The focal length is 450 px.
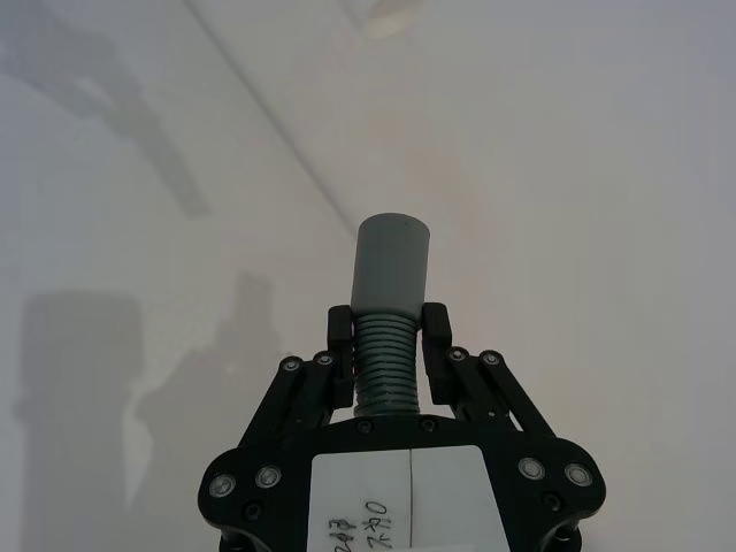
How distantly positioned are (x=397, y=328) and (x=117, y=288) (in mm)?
163

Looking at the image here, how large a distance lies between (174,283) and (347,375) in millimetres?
152

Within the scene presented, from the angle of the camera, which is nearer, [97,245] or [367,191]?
[97,245]

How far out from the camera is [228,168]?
0.33 meters

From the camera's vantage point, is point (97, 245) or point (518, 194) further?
point (518, 194)

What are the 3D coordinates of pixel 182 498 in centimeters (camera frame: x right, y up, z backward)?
(-8.6, -10.2, -20.6)

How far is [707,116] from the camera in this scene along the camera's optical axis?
30.0 cm

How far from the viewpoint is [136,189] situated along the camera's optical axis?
0.27 meters

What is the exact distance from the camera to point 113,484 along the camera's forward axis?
194 millimetres

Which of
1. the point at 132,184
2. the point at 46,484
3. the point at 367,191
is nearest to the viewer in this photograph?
the point at 46,484

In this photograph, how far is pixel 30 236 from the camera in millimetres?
224

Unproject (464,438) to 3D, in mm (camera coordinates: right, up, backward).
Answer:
(23, -40, -112)

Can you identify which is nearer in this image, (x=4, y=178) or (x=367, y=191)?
(x=4, y=178)

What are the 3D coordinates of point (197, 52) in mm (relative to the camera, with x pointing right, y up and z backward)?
(-144, 187, -374)

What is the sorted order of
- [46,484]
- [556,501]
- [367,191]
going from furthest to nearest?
[367,191] > [46,484] > [556,501]

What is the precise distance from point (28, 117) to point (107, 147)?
0.04 meters

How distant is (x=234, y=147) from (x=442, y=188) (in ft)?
0.59

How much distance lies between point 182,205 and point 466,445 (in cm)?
24.5

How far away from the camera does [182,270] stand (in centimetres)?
26.3

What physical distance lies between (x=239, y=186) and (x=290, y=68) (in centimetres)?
17.1

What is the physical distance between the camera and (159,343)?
23.4 cm

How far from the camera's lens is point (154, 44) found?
0.35m

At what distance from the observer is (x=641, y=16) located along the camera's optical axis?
1.024ft
